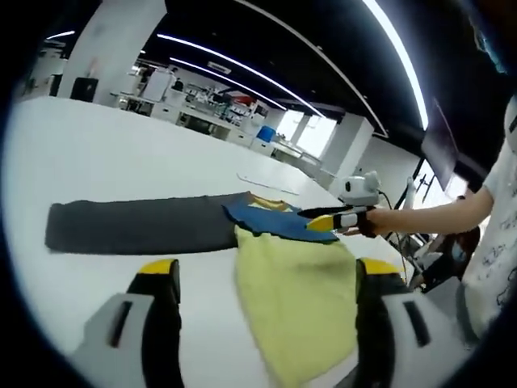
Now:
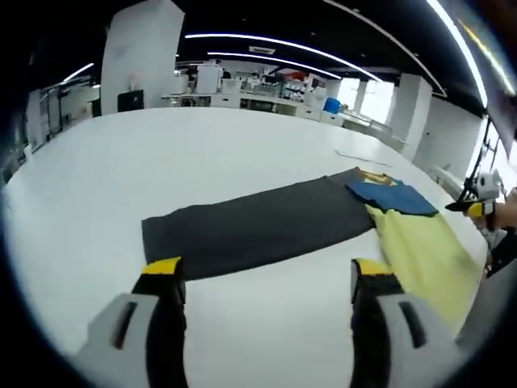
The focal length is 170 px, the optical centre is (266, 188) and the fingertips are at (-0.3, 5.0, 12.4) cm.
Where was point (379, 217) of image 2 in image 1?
[240, 238]
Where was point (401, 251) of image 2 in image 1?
[258, 272]
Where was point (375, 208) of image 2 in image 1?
[243, 230]
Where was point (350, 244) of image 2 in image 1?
[207, 257]
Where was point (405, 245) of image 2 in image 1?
[269, 267]
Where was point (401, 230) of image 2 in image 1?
[271, 253]
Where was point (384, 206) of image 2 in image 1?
[256, 229]
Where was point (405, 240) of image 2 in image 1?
[273, 263]
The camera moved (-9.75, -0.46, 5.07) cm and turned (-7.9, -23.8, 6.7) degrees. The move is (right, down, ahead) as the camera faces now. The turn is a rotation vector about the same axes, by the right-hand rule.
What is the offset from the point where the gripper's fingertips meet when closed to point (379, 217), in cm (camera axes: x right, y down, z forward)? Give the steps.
In image 1: (240, 238)
Lens distortion: too large to triangulate
Depth by eye ~ 23.1 cm
Right of the camera ~ 18.5 cm
Down from the camera ~ 4.8 cm
From the fingertips = (right, down, depth) - fingertips = (18.5, 4.8, 23.1) - (-0.3, 5.0, 12.4) = (18.8, -0.2, 10.7) cm
Between the fingers? no
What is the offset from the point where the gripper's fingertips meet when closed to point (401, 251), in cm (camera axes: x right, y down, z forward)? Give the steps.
In image 1: (258, 272)
Lens distortion: too large to triangulate
Depth by eye ~ 17.9 cm
Right of the camera ~ 19.9 cm
Down from the camera ~ 9.4 cm
From the fingertips = (right, down, depth) - fingertips = (19.9, 9.4, 17.9) - (-0.3, 5.0, 12.4) = (20.2, 4.4, 5.5) cm
Between the fingers? no
